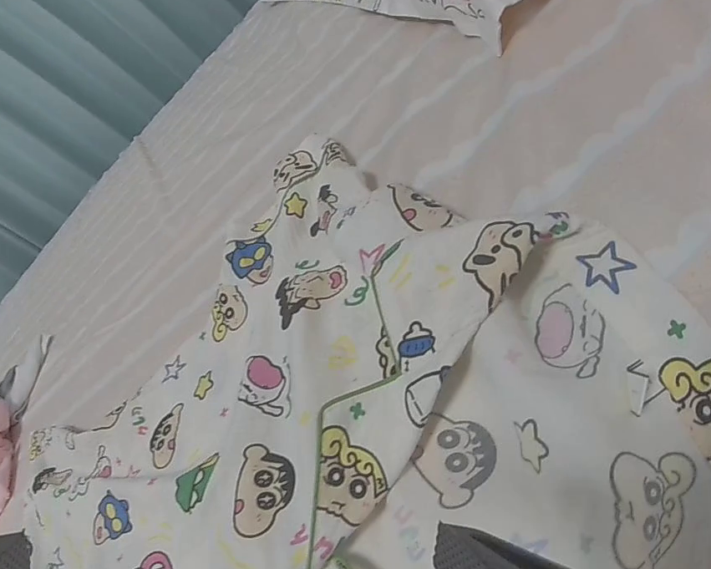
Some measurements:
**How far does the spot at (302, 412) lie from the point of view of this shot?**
9.6 inches.

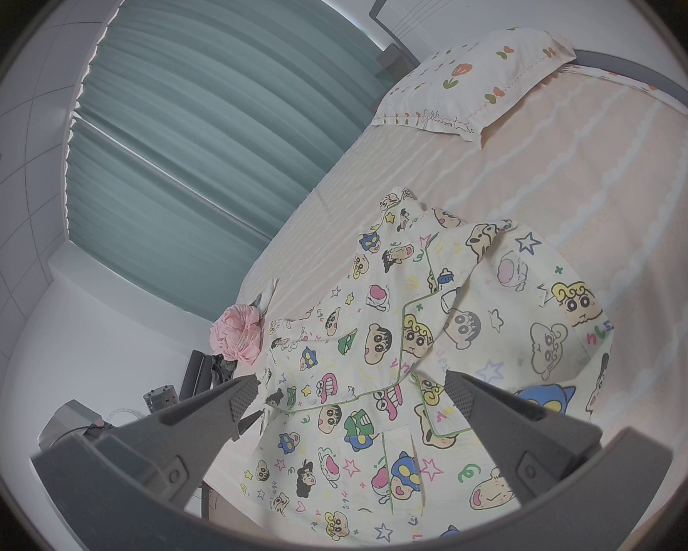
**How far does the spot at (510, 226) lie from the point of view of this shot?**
6.6 inches.

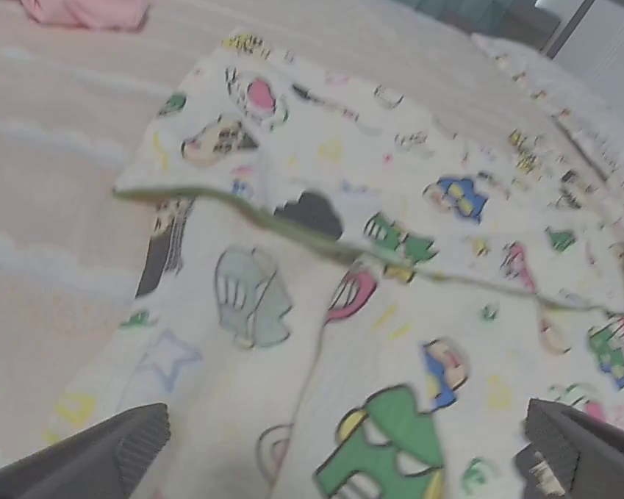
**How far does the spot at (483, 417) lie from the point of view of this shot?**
6.4 inches.

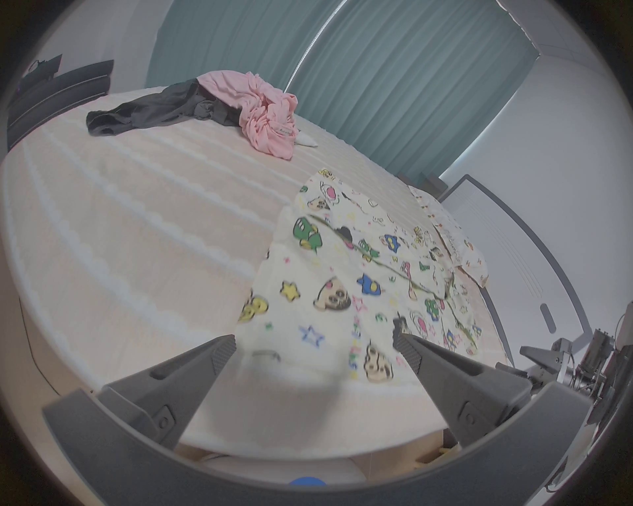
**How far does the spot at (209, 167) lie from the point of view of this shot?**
9.2 inches.

